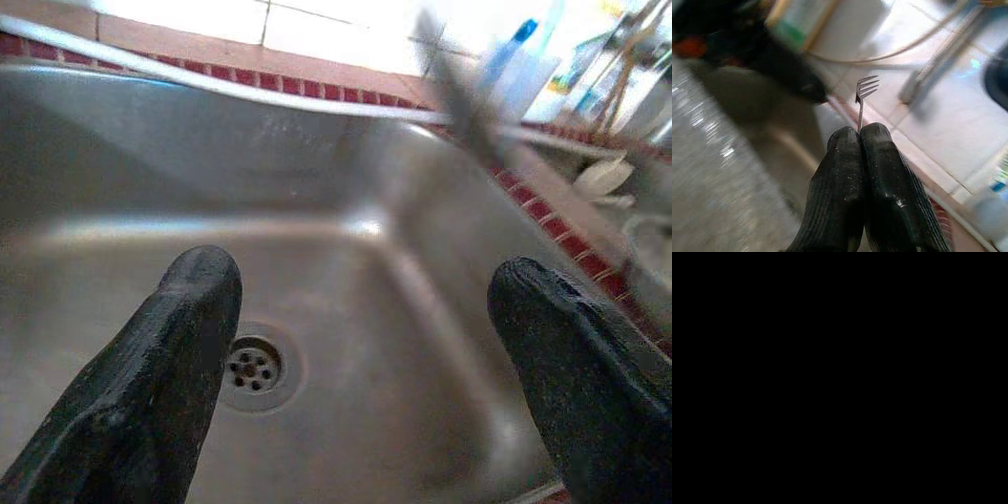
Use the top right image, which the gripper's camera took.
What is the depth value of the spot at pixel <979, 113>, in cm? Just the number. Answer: 43.6
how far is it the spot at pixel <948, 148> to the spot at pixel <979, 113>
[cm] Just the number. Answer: 9.5
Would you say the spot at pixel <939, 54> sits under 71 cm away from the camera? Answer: yes
